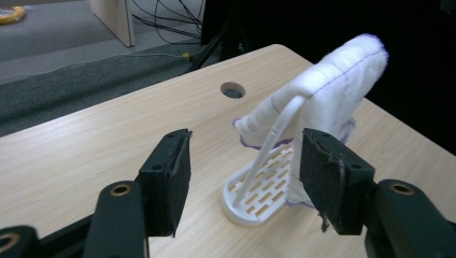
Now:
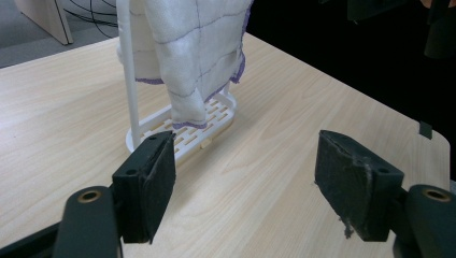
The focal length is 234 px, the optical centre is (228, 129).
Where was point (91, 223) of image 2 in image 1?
on the gripper
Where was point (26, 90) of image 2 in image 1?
[130, 125]
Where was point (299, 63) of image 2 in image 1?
[375, 108]
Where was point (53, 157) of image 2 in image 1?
hidden
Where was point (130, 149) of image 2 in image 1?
[229, 206]
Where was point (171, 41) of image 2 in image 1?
hidden
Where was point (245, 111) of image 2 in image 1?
hidden
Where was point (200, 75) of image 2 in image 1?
hidden
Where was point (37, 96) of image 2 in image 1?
[138, 131]
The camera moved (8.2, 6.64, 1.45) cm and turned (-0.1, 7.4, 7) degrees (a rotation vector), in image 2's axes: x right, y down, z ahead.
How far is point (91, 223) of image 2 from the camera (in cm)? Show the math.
Same point in image 1: it moves with the camera, so can't triangulate
Estimated depth ≈ 5.6 cm
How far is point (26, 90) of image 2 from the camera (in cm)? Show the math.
Same point in image 1: (130, 125)
Lens distortion: small
Without the rotation = (130, 125) rotated by (0.1, -7.4, -7) degrees = (93, 139)
Parallax in x = 93 − 26 = 67 px
Pixels from centre = 93 − 228 = -135 px
Depth = (focal length × move right − pixels from centre × move ahead) ÷ parallax = (234 × 8.2 − (-135) × 1.45) ÷ 67 = (1918.8 − (-195.75)) ÷ 67 = 2114.55 ÷ 67 = 31.6 cm
